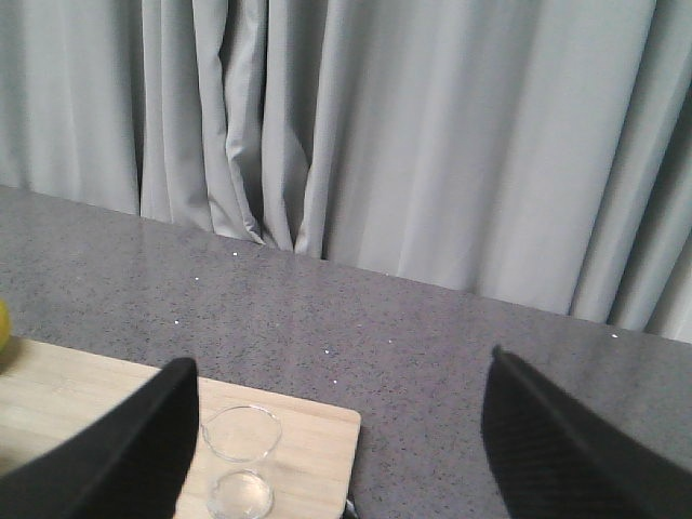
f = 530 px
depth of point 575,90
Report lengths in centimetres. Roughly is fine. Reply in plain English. Point 575,90 lies at roughly 61 cm from the camera.
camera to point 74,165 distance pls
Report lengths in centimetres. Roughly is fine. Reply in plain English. In camera coordinates, point 74,165 has a depth of 81 cm.
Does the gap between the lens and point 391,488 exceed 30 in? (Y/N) N
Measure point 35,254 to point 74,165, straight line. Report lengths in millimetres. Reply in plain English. From point 35,254 to point 74,165 it is 202 mm.
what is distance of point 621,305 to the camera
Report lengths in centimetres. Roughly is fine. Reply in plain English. Point 621,305 is at a depth of 70 cm.
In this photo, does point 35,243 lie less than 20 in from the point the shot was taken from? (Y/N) N
